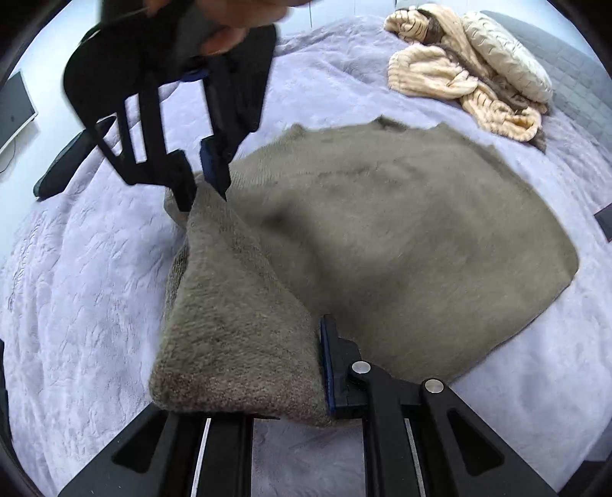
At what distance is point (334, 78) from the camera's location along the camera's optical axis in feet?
1.342

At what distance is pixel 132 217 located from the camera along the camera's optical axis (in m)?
0.221

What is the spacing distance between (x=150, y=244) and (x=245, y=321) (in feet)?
0.603

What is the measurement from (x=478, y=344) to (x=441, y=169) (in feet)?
0.575

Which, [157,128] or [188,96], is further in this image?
[188,96]

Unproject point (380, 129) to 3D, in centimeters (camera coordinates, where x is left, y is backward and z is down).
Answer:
(-10.1, -28.0, -18.0)

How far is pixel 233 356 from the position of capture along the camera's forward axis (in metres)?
0.067

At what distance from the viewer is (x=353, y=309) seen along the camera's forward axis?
0.505ft

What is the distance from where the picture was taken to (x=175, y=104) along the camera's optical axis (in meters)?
0.411

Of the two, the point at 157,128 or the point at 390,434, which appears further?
the point at 157,128

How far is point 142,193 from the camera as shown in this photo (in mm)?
241

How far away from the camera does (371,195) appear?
0.200 meters

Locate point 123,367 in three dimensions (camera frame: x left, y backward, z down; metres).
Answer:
(0.155, -0.139, 0.091)

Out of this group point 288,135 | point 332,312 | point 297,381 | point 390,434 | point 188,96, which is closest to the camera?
point 390,434

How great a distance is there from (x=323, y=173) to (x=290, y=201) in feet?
0.164

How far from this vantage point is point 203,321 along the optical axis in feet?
0.226

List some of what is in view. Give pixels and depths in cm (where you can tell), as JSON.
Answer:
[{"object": "olive-brown knit sweater", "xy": [402, 245], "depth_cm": 17.3}, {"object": "lavender bedspread", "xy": [84, 291]}]
